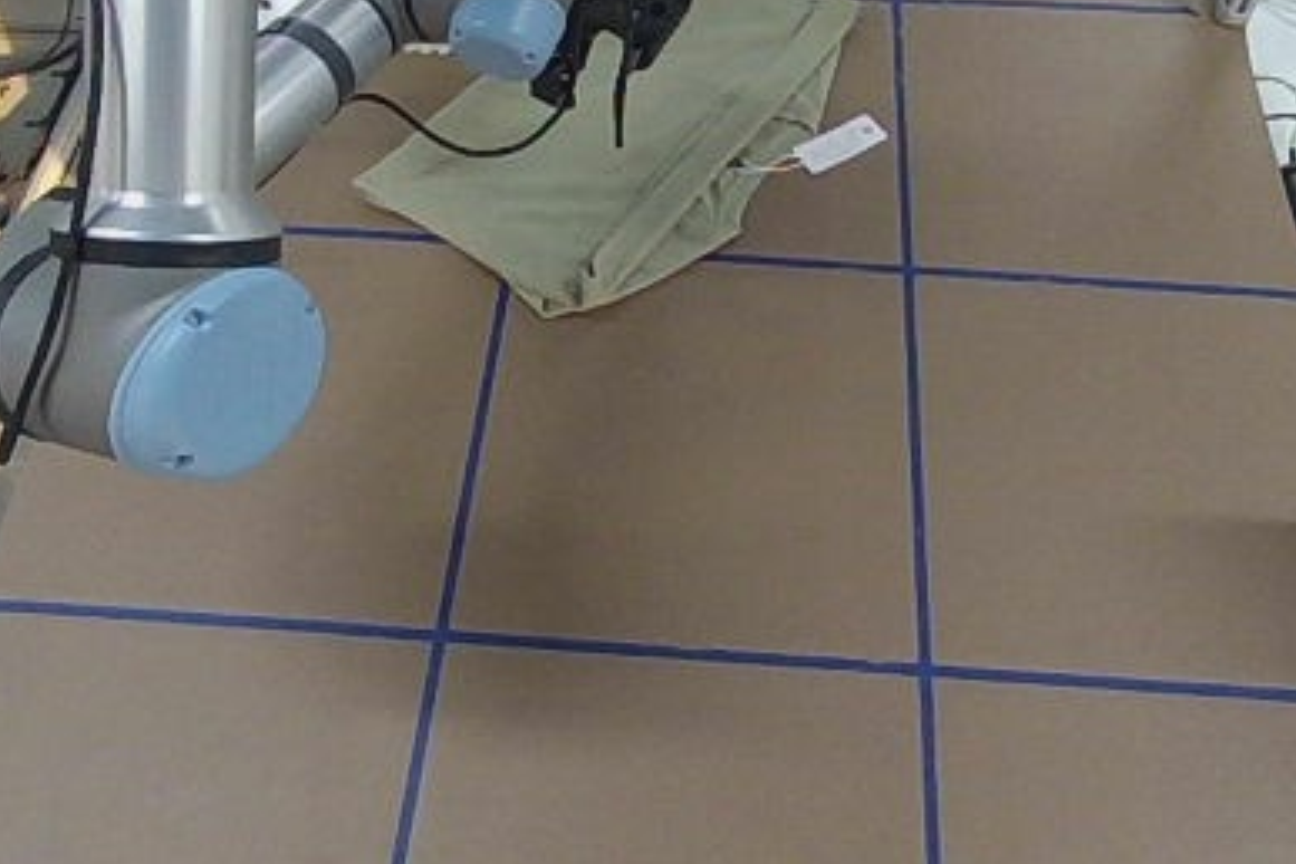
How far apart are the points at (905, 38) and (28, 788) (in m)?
1.12
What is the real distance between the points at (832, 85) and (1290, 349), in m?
0.54
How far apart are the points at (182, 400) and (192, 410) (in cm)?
0.9
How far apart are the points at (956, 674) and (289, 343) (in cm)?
61.8
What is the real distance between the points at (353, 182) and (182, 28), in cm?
67.5
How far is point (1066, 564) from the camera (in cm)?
105.7
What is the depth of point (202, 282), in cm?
62.0
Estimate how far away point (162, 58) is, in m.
0.62
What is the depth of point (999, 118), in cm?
135.0
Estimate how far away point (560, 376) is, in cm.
116.0
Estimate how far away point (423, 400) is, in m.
1.15
